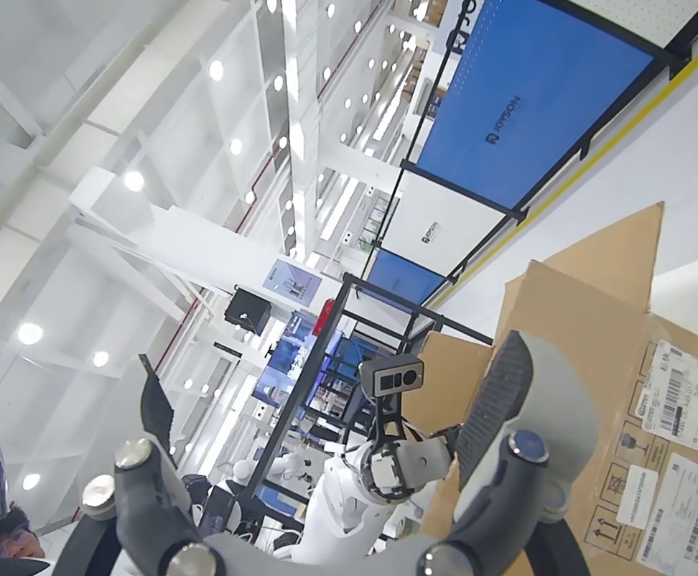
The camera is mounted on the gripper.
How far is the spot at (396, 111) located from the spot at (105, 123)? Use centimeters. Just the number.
467.7
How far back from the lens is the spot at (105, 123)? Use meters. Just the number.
3.237
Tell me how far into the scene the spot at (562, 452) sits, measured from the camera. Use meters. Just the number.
0.073
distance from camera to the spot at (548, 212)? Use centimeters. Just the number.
274.8
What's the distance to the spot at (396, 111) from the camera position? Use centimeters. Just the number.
638.4
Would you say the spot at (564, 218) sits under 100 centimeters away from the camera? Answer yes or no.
no
